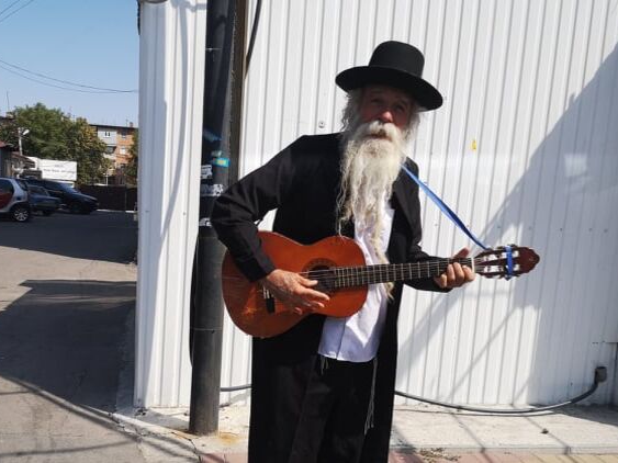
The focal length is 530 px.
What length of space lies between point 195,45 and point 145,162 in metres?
0.82

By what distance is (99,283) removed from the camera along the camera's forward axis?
8.29m

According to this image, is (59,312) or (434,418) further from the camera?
(59,312)

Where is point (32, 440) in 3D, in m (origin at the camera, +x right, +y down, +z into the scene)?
(-1.69, 1.28, 3.13)

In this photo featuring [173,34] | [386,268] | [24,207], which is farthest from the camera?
[24,207]

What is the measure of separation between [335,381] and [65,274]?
26.1ft

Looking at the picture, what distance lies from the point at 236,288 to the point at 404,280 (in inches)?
25.6

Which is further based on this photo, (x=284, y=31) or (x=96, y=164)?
(x=96, y=164)

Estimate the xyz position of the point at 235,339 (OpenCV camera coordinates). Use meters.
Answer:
(-0.52, 0.76, 3.67)

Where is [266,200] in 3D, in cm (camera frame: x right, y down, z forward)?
(-16, -11, 194)

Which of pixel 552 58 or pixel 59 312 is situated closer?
pixel 552 58

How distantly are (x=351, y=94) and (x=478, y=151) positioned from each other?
2.05m

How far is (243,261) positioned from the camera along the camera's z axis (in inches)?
73.3

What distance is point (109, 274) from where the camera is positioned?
9.18 m

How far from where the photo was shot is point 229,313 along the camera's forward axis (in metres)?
2.09

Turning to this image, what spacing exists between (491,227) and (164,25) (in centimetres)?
263

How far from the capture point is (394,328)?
2.14m

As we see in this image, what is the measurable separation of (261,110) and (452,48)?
1.41 m

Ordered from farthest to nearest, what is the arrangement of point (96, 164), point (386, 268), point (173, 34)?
point (96, 164) > point (173, 34) > point (386, 268)

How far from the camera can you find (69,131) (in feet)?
192

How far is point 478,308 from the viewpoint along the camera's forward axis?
4.01m

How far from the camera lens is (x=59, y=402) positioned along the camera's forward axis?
3706mm

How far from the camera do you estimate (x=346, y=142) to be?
2.02m
